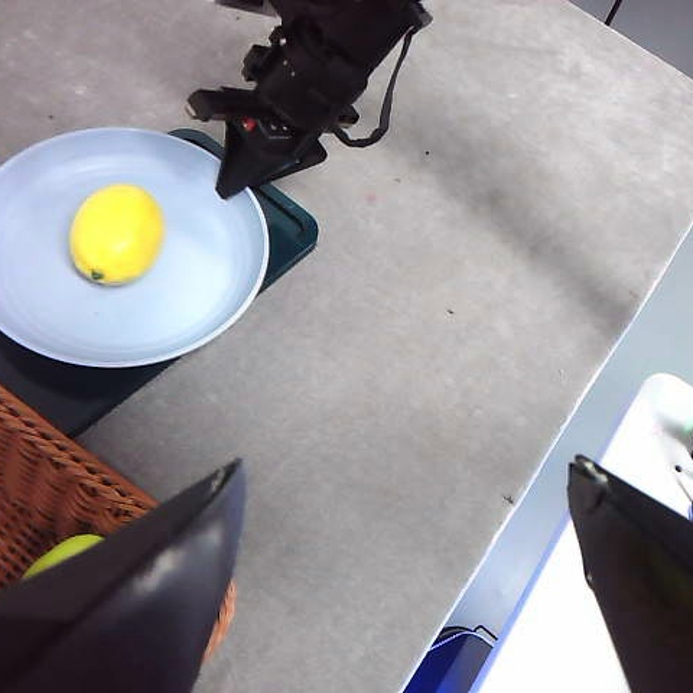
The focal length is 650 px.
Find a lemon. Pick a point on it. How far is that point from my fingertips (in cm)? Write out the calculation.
Where the fingertips would meet: pixel (414, 504), depth ~ 12.3 cm
Lemon: pixel (117, 233), depth ~ 45.2 cm
Ahead = object depth - fingertip depth = 45.2 - 12.3 = 32.9 cm
Right of the fingertips ~ -20.1 cm
Down from the fingertips ~ -10.8 cm
Distance = sqrt(ahead**2 + right**2 + down**2) = sqrt(32.9**2 + (-20.1)**2 + (-10.8)**2) = 40.0 cm
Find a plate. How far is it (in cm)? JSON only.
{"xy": [23, 303], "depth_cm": 44.8}
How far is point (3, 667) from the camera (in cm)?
6.3
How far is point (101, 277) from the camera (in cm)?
45.8
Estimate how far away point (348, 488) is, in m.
0.449
